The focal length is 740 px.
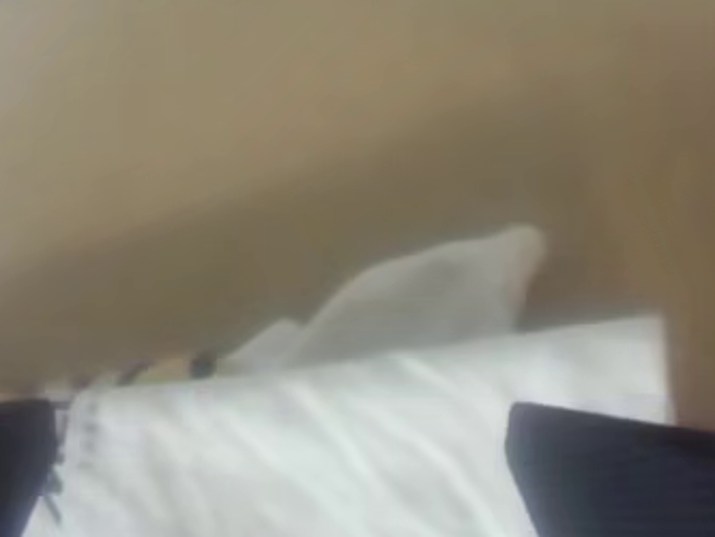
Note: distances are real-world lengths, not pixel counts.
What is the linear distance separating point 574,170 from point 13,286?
0.239 metres

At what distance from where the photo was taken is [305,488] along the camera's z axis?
18.5cm

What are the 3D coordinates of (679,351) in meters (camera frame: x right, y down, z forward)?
(0.110, 0.029, 0.234)

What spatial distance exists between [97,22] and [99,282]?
0.464 feet

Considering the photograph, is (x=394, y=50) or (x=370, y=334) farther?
(x=394, y=50)

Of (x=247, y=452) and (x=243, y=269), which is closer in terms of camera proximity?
(x=247, y=452)

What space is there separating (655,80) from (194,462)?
0.216 metres

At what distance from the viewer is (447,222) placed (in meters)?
0.267

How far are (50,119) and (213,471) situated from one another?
0.703ft

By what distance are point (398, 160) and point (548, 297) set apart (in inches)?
3.07

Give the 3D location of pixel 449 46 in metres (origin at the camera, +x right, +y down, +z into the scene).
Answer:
(0.039, -0.090, 0.290)

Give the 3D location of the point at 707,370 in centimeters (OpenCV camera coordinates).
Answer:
(11.9, 3.5, 23.0)

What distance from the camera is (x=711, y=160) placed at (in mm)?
251

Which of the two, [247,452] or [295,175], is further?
[295,175]

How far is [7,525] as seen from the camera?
3.25 inches

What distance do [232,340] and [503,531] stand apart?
13.6cm

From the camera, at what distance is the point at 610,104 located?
0.267 meters

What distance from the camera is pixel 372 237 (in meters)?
0.272

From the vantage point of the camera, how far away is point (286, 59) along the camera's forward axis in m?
0.307

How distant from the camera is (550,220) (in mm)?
259

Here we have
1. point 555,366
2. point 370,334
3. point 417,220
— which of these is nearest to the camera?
point 555,366

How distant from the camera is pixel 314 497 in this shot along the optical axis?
184mm

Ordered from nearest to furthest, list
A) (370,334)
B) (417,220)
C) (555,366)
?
(555,366), (370,334), (417,220)
